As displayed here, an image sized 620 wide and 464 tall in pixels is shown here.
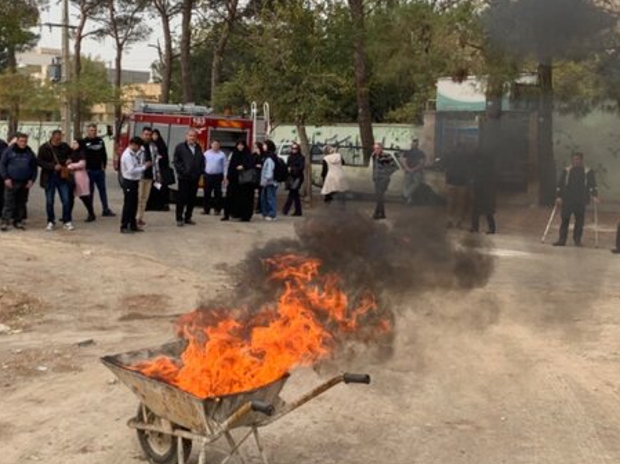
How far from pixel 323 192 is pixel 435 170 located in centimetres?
270

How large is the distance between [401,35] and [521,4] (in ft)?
13.7

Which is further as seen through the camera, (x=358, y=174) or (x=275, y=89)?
(x=275, y=89)

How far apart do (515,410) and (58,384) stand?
3.53 meters

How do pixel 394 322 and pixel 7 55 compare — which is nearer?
pixel 394 322

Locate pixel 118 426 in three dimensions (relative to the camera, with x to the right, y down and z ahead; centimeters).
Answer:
(-131, 132, 587)

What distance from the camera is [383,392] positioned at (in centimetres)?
682

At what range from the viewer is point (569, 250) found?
1542 centimetres

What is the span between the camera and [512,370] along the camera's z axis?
7.59 metres

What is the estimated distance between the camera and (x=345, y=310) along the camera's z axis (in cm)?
588

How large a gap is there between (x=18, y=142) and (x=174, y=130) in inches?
291

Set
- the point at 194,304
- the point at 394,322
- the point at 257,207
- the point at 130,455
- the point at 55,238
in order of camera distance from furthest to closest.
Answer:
the point at 257,207, the point at 55,238, the point at 194,304, the point at 394,322, the point at 130,455

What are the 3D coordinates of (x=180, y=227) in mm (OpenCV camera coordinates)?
(-2408, -92, 15751)

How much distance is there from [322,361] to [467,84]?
25.7 metres

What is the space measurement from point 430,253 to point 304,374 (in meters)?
2.11

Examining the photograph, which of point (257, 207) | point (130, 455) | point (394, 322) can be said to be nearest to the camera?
point (130, 455)

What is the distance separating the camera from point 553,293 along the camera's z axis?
1135cm

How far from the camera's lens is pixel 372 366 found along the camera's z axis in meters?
7.41

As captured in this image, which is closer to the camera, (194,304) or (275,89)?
(194,304)

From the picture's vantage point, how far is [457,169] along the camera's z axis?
56.2 ft

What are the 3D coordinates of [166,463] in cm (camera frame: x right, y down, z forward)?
(-84, 134, 502)

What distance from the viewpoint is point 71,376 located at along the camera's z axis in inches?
280

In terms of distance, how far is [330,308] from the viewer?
575 centimetres
